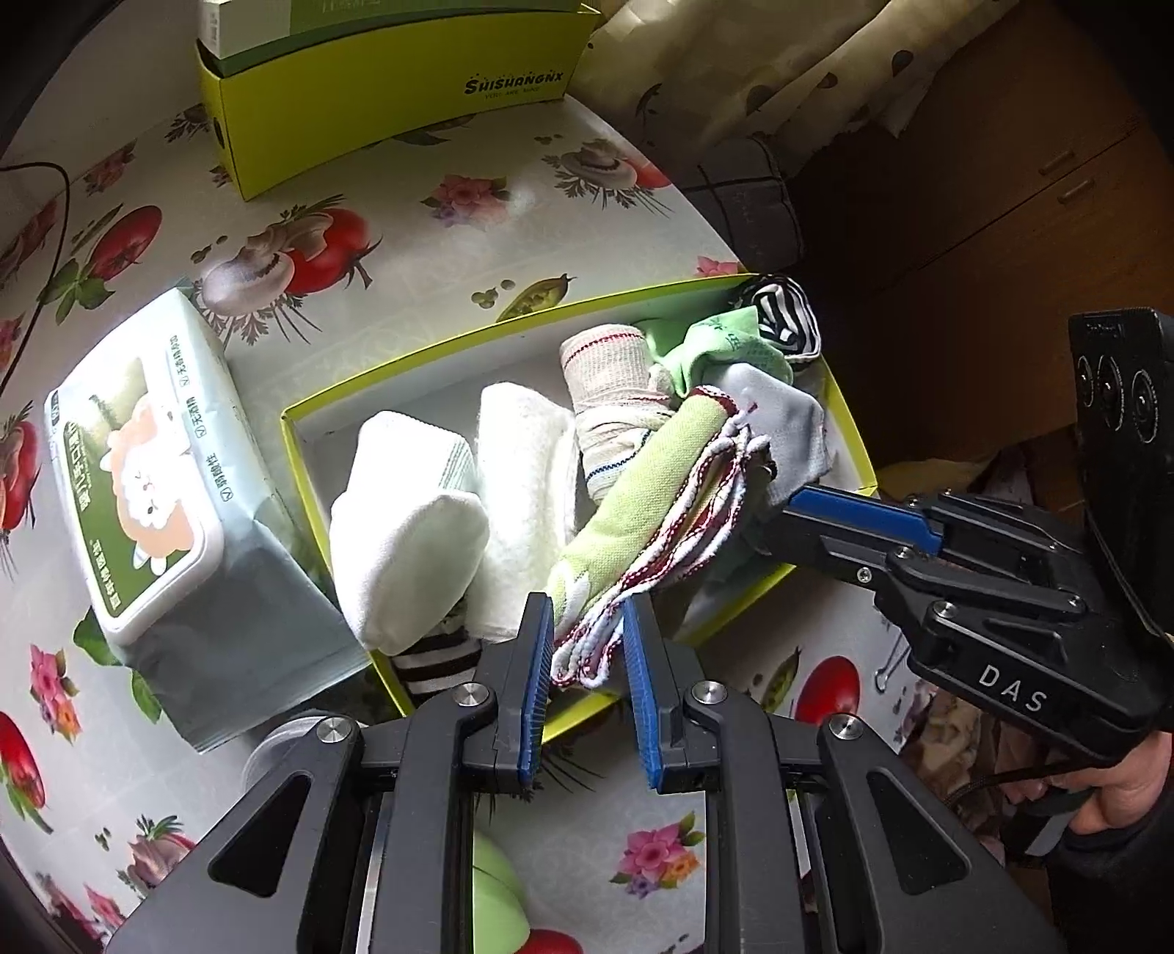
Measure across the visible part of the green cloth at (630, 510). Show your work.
Actual size ~ 2.0 cm
Endpoints: (607, 493), (657, 530)
Size in the image = sqrt((657 - 607)**2 + (530 - 493)**2) = 62 px
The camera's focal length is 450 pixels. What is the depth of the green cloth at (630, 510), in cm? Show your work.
Depth = focal length * actual size / size in the image = 450 * 2.0 / 62 = 14.5 cm
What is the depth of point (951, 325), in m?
0.612
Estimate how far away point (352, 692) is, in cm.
14.4
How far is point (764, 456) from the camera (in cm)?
15.7
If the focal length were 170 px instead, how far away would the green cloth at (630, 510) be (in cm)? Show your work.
Depth = focal length * actual size / size in the image = 170 * 2.0 / 62 = 5.5 cm
